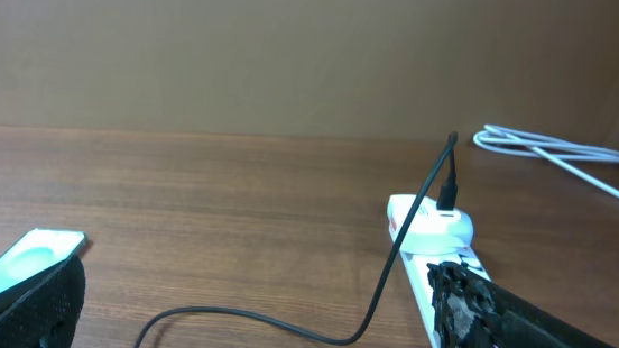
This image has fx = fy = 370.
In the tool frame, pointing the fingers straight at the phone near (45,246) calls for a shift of 22 centimetres to the left and 18 centimetres down.
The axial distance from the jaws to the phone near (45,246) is 22 centimetres.
